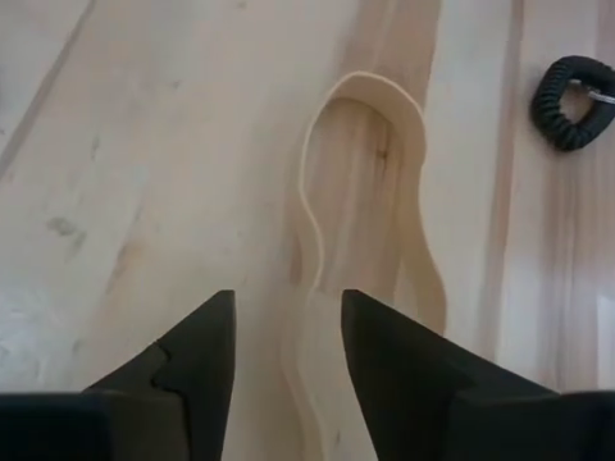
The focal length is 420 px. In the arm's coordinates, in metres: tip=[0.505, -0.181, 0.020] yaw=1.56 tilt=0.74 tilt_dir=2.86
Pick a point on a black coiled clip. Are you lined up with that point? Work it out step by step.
Black coiled clip: pixel (577, 69)
Spot straight below the gripper: (271, 320)
Error right in the image ~ 0.145 m
Error up in the image ~ 0.119 m
Image right, in the arm's axes = (cos(yaw), sin(yaw)) = (cos(1.56), sin(1.56)) = (0.011, 1.000)
Image up, in the arm's axes = (-sin(yaw), cos(yaw)) = (-1.000, 0.011)
Move = error right * image right + error up * image up = 0.145 * (0.011, 1.000) + 0.119 * (-1.000, 0.011) = (-0.117, 0.146) m
Goal = tip + move = (0.505, -0.181) + (-0.117, 0.146) = (0.388, -0.035) m
Length of the move = sqrt((-0.117)**2 + 0.146**2) = 0.187 m
Lined up (within 0.02 m)? 0.187 >= 0.02, so no
